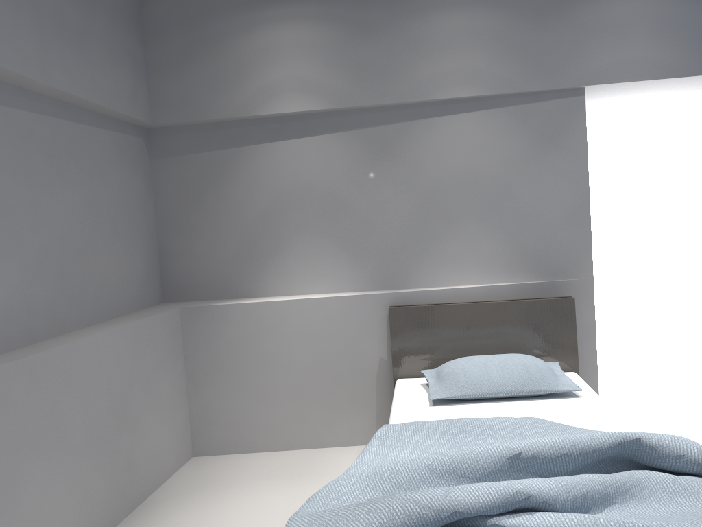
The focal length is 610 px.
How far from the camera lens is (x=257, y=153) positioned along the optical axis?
3732 millimetres

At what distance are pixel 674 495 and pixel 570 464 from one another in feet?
0.96

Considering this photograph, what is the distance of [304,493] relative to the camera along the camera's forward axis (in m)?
3.02

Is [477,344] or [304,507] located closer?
[304,507]

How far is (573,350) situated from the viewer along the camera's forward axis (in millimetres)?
3362

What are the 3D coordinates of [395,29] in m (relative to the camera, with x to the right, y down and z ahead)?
(0.26, -1.35, 3.52)

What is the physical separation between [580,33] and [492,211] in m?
1.10

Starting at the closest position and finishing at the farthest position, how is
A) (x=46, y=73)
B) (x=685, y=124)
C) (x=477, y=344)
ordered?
(x=46, y=73), (x=477, y=344), (x=685, y=124)

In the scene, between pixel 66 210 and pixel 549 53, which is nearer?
pixel 66 210

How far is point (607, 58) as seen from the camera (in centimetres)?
343

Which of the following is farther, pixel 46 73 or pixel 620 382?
pixel 620 382

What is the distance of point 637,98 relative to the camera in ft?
13.0

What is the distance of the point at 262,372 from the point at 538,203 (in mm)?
1900

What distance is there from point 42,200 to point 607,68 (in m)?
3.02

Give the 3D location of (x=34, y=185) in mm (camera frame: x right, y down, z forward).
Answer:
(-1385, -341, 2662)

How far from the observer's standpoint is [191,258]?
3829mm

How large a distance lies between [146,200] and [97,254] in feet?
2.27

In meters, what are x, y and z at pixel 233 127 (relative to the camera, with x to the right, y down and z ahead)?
(-0.72, -0.83, 3.74)

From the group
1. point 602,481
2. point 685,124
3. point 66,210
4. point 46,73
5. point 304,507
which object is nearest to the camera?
point 602,481

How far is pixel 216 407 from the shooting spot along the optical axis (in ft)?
11.8

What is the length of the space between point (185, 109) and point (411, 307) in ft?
5.89

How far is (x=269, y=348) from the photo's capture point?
3.58 m

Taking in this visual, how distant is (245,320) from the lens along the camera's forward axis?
357 centimetres
